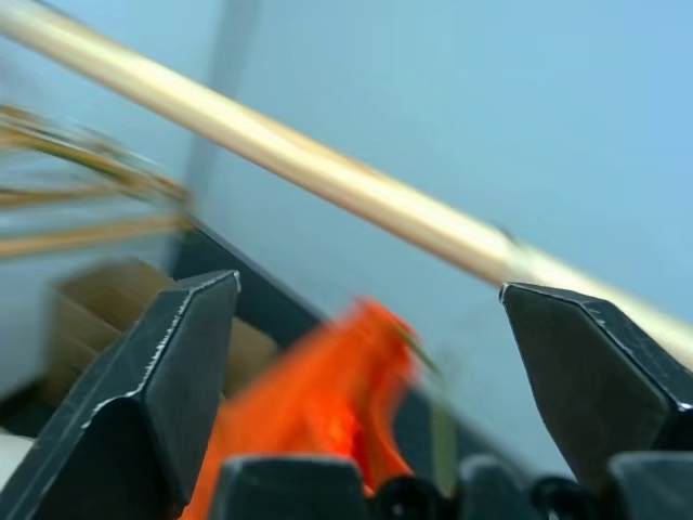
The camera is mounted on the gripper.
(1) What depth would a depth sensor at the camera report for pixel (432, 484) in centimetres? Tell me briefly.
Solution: Roughly 6 cm.
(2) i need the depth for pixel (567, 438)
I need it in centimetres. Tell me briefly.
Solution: I'd estimate 8 cm.
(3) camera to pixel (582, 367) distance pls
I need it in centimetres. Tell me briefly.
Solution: It's about 8 cm away.
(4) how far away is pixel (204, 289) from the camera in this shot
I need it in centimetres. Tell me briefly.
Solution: It's about 8 cm away.
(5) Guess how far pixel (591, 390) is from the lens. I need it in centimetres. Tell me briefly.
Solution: 7 cm, roughly.
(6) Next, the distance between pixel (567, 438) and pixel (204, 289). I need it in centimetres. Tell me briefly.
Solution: About 7 cm.
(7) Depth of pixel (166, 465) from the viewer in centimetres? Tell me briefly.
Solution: Roughly 6 cm from the viewpoint.
